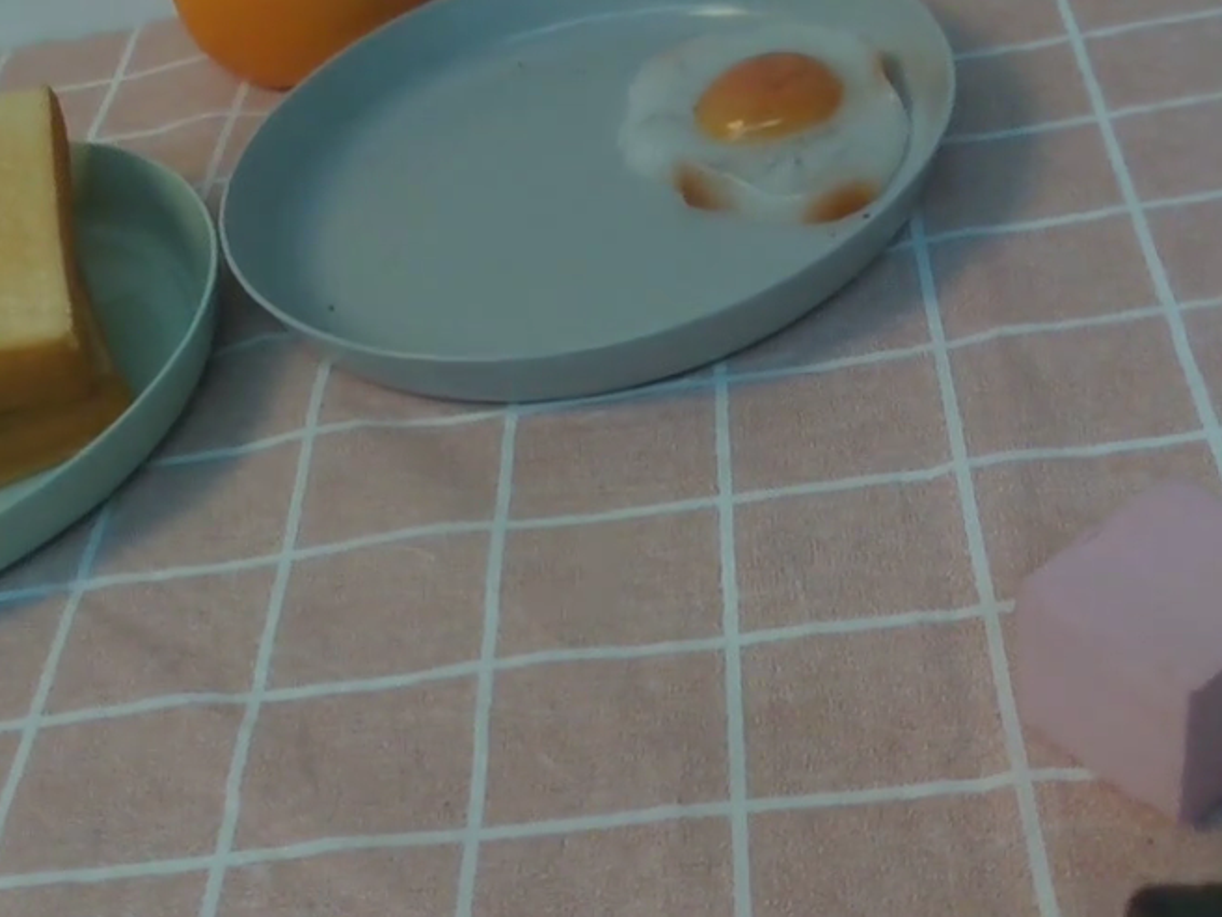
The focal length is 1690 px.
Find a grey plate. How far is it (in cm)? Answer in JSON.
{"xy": [448, 233], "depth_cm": 43.6}
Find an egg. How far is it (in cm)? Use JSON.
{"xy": [762, 127], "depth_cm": 42.8}
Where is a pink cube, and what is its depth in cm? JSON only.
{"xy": [1185, 612], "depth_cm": 25.2}
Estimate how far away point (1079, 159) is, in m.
0.404
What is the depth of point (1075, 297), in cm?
36.7
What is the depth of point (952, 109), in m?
0.396
